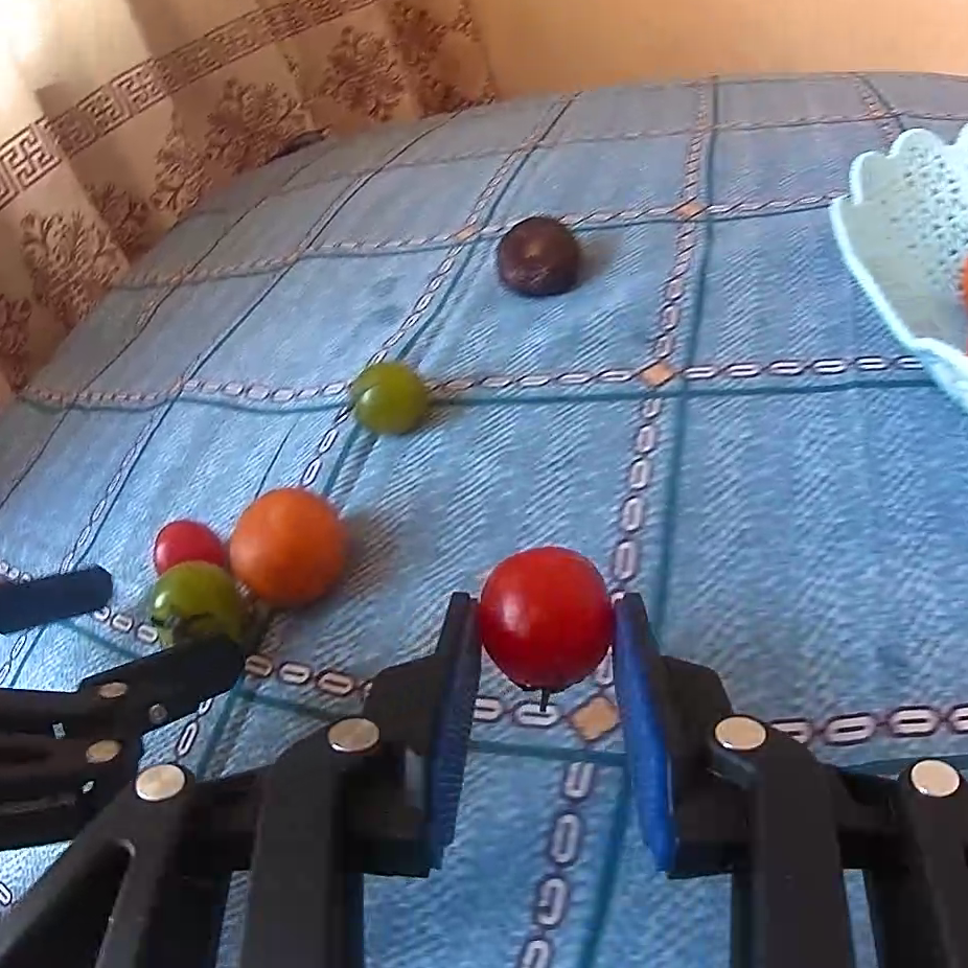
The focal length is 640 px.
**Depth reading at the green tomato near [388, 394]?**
0.23 m

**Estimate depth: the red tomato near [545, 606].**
0.11 m

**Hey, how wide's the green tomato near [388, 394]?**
0.03 m

